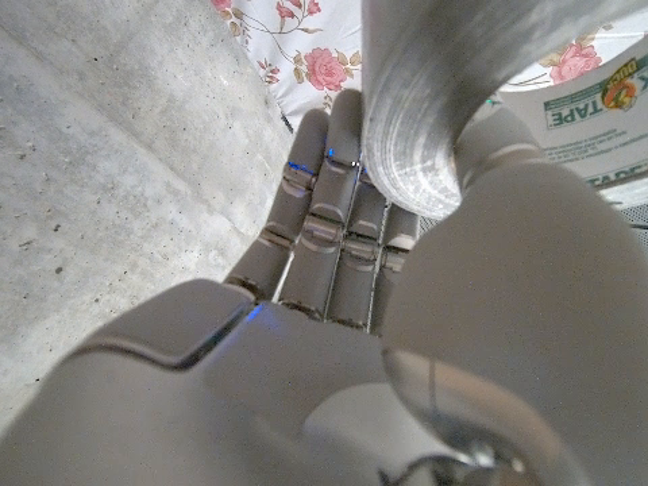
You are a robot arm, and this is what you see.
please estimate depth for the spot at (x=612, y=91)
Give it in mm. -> Around 102 millimetres.
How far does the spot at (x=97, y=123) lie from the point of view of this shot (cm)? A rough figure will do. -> Close to 51 centimetres.
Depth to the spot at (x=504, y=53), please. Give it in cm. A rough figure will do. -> The spot at (x=504, y=53) sits about 6 centimetres away.
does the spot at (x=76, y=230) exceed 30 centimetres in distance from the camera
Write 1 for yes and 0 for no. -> 1
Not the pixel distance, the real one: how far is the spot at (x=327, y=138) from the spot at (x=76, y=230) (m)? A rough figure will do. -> Around 0.52 metres, point to point.
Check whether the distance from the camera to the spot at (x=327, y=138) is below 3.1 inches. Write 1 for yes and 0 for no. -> 0
